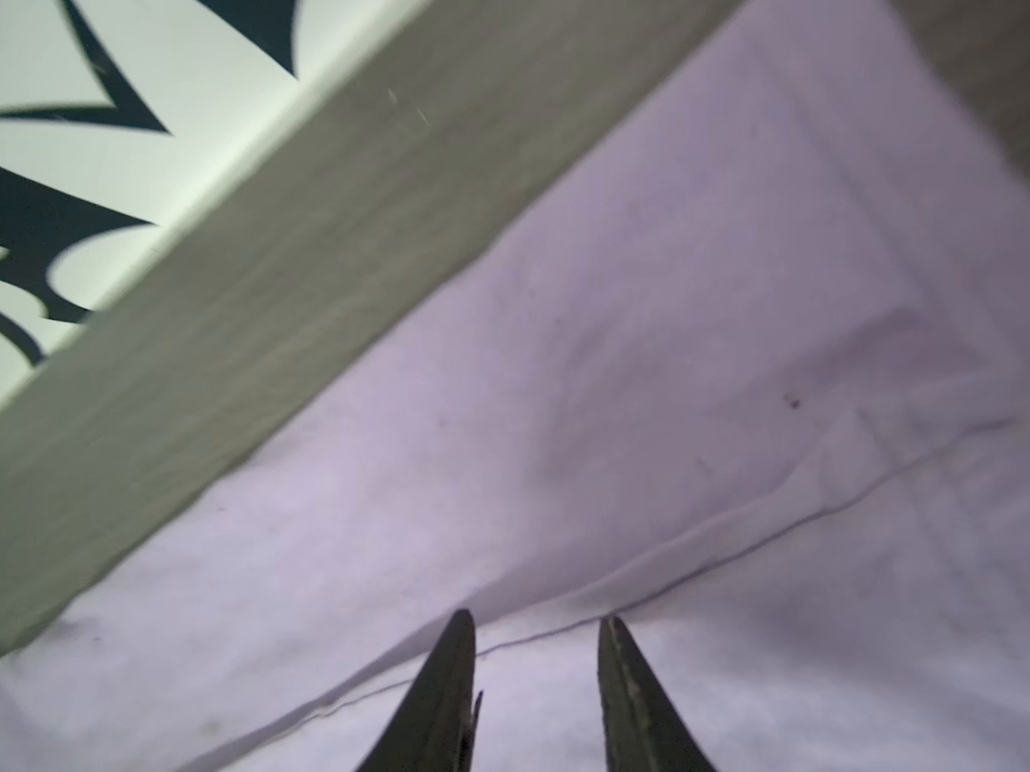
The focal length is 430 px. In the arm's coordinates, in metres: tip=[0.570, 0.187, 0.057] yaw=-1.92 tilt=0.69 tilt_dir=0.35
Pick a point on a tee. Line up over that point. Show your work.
Tee: pixel (679, 402)
Where the gripper would land: (584, 586)
Gap right in the image ≈ 0.026 m
Gap up in the image ≈ 0.048 m
Image right, in the arm's axes = (cos(yaw), sin(yaw)) = (cos(-1.92), sin(-1.92)) = (-0.342, -0.940)
Image up, in the arm's axes = (-sin(yaw), cos(yaw)) = (0.940, -0.342)
Move = gap right * image right + gap up * image up = 0.026 * (-0.342, -0.940) + 0.048 * (0.940, -0.342) = (0.036, -0.041) m
New position = tip + move = (0.570, 0.187) + (0.036, -0.041) = (0.606, 0.146) m
Distance to move = sqrt(0.036^2 + (-0.041)^2) = 0.055 m
Lined up before the move (within 0.02 m)? 0.055 >= 0.02, so no
